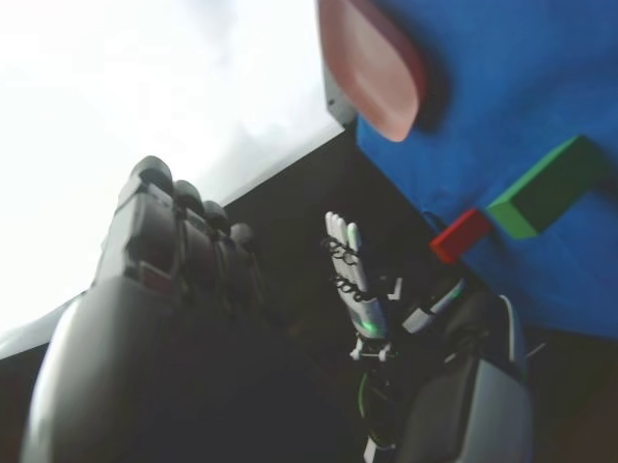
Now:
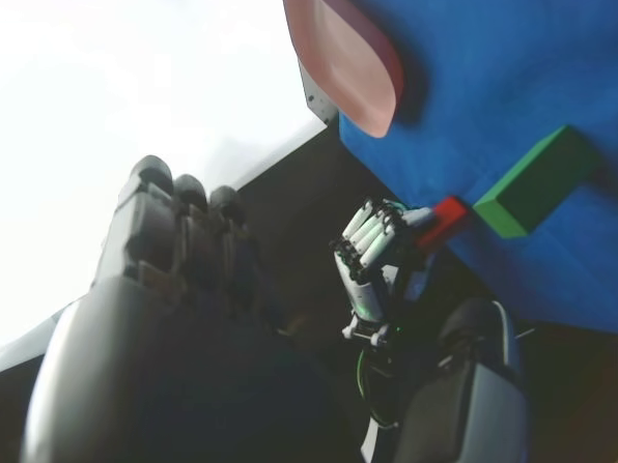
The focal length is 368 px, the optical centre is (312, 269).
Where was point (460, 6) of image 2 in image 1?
[485, 21]
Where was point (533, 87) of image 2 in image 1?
[549, 99]
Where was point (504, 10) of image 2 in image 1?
[526, 27]
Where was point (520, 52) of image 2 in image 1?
[538, 65]
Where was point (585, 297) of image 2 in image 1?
[589, 304]
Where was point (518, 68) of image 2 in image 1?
[536, 81]
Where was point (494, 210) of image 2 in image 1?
[506, 212]
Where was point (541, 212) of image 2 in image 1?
[552, 214]
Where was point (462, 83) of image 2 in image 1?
[482, 92]
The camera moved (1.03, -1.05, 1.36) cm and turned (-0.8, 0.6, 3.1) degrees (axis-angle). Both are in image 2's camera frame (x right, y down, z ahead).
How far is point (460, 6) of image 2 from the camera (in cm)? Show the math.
In image 1: (485, 21)
Lens distortion: too large to triangulate
Depth by eye ≈ 17.8 cm
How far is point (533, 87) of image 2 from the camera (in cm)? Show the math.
In image 1: (549, 99)
Lens distortion: too large to triangulate
Depth by eye ≈ 18.0 cm
